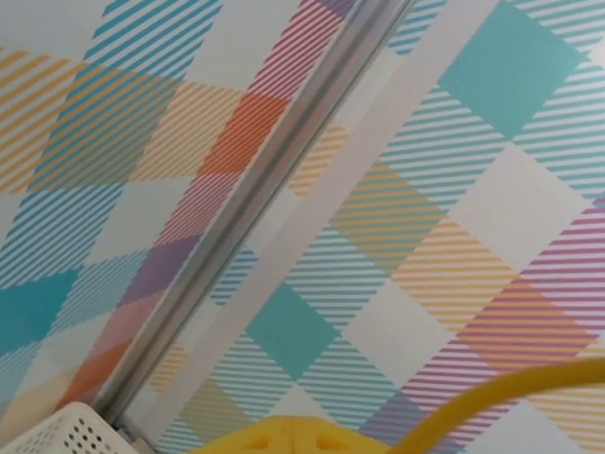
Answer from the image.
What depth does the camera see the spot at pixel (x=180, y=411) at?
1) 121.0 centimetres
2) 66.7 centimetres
2

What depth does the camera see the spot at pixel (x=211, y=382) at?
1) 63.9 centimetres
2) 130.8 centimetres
1

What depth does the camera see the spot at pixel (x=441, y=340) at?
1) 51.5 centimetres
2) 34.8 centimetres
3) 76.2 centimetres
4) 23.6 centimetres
1

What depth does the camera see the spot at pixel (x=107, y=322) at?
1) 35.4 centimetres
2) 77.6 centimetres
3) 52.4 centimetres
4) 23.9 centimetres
3

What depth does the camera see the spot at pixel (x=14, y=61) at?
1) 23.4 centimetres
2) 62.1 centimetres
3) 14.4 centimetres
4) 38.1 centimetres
1

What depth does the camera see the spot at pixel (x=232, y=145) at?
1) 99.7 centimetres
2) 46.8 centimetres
2

